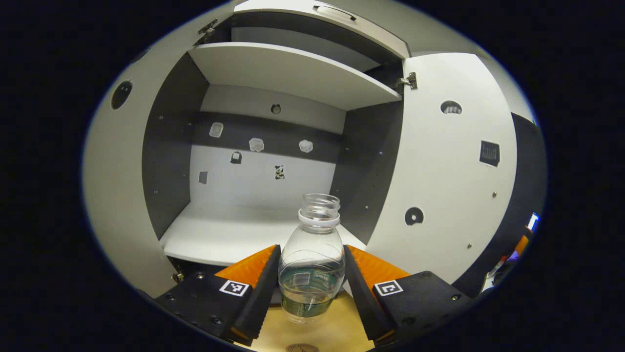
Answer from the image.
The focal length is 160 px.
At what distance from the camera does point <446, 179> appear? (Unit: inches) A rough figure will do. Point <446, 179> appears at a camera distance of 7in.
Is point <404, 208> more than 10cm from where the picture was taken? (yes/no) yes
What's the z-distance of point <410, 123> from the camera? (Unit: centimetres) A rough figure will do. The distance from the camera to point <410, 123> is 25cm.
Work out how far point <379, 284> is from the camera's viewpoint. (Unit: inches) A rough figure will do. Relative to the camera, point <379, 284> sits at a depth of 3in.
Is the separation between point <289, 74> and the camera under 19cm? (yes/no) no
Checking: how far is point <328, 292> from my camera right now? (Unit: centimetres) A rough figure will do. Along the camera's viewing axis, point <328, 292> is 11cm out.
